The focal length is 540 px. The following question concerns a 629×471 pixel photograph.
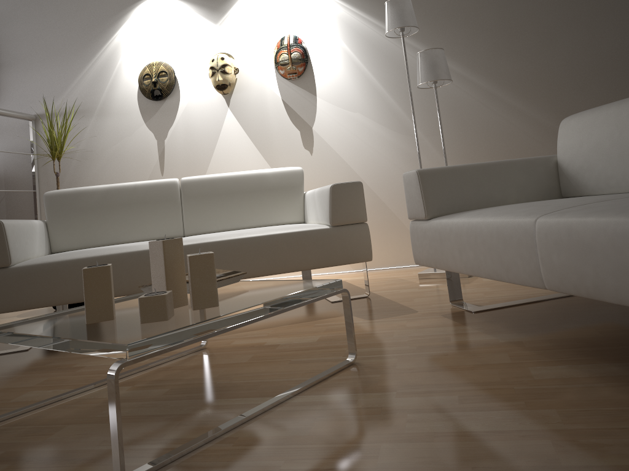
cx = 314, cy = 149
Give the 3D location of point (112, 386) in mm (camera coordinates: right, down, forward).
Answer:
(-381, 447, 1012)

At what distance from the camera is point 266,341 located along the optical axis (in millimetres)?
2006

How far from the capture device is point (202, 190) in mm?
3091

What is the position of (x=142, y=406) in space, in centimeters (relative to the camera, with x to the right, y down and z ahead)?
(-46, 69, 143)

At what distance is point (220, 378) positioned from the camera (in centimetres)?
161

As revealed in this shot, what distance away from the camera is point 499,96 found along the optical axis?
3.62 meters

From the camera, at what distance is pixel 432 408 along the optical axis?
47.1 inches

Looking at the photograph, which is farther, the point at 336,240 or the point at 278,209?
the point at 278,209

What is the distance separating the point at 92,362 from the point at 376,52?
2.69 metres

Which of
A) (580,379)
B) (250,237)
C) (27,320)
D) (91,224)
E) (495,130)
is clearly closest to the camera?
(580,379)

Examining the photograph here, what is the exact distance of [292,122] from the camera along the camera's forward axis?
3933mm

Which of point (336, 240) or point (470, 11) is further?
point (470, 11)

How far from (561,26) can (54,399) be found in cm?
349

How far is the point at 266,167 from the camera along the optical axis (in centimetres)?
395

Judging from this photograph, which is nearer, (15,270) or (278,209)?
(15,270)

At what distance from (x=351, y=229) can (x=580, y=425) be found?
1.59m

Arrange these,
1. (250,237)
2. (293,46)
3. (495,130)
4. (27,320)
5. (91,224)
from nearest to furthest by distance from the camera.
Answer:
(27,320) < (250,237) < (91,224) < (495,130) < (293,46)

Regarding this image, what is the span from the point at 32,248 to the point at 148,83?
1.89 m

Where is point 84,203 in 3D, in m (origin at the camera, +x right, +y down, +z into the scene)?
(-1.26, 0.30, 2.95)

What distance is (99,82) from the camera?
432 cm

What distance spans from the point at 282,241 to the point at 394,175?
1.45 m

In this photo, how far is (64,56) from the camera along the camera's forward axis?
14.5 ft

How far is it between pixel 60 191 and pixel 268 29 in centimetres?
188
